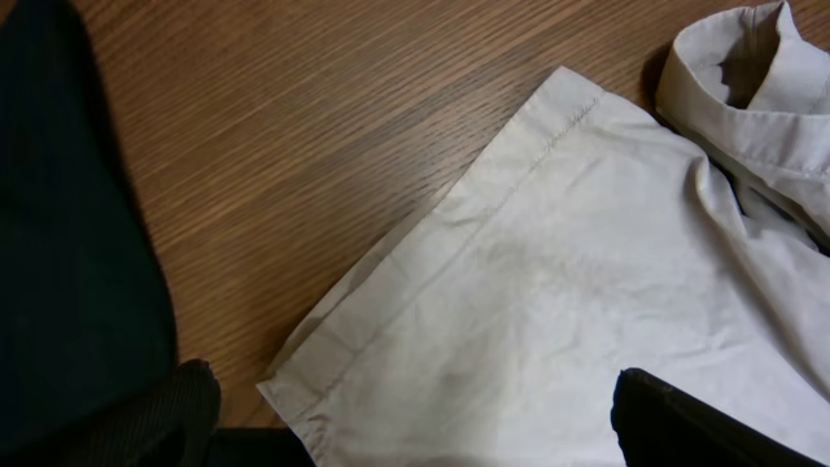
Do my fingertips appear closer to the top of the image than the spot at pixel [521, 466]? Yes.
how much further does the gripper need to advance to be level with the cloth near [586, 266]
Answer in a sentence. Measured along the approach axis, the fingertips are short of the cloth near [586, 266] by 139 millimeters.
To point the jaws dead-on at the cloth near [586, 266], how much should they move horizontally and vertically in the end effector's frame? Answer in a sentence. To center the cloth near [586, 266] on the tool axis, the gripper moves 99 millimeters right and 51 millimeters down.
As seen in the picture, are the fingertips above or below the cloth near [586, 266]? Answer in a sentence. The fingertips appear below the cloth near [586, 266] in the picture.
